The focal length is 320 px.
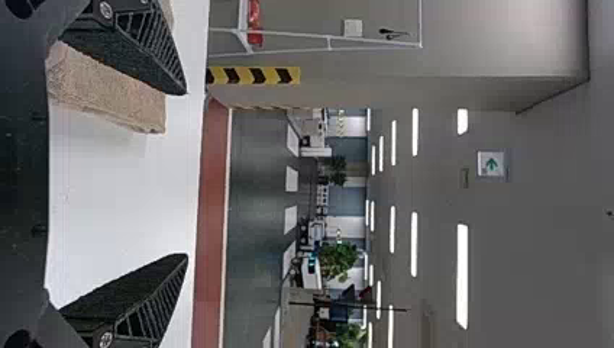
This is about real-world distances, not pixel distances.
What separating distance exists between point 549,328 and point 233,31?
10.037ft

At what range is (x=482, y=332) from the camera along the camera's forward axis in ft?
11.067

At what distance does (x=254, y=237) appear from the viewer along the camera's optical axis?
4.235 meters

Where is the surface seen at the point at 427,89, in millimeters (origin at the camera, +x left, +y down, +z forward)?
(-875, -628, 2360)

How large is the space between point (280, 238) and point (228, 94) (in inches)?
157.37

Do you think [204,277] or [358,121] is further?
[358,121]

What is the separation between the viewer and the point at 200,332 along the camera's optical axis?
2688 millimetres

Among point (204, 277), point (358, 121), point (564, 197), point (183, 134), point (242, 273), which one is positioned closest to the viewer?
point (183, 134)

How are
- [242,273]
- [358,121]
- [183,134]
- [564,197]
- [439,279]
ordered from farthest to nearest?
[358,121], [439,279], [242,273], [564,197], [183,134]

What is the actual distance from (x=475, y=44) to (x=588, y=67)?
0.721 meters

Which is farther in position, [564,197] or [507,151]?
[507,151]

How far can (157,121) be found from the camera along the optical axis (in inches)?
15.32

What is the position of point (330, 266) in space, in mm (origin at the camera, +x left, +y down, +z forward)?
(-538, 2617, 8817)

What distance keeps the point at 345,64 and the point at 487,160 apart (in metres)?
1.745

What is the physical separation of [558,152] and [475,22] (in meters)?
1.136

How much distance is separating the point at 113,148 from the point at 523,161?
3.133 metres

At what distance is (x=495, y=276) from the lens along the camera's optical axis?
3131 mm

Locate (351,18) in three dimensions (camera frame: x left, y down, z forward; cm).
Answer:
(-27.6, -107.9, 218.7)

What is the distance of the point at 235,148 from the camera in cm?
340.2

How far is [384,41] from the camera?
1.898 meters

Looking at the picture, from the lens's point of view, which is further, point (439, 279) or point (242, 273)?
point (439, 279)

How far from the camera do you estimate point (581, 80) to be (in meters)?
2.052

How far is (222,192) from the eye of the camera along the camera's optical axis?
2.999m
